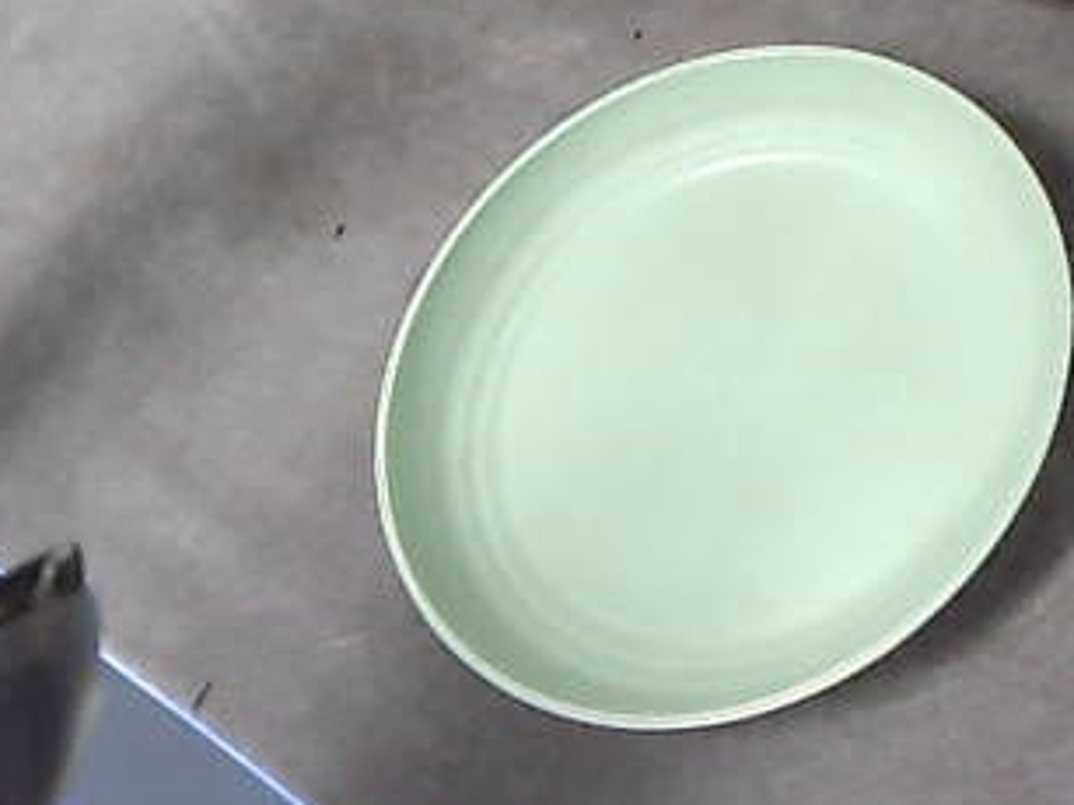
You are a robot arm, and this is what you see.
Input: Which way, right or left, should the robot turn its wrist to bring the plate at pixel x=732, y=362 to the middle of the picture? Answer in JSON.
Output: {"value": "right"}
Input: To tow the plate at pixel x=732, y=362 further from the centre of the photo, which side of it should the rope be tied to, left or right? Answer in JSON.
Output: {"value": "right"}
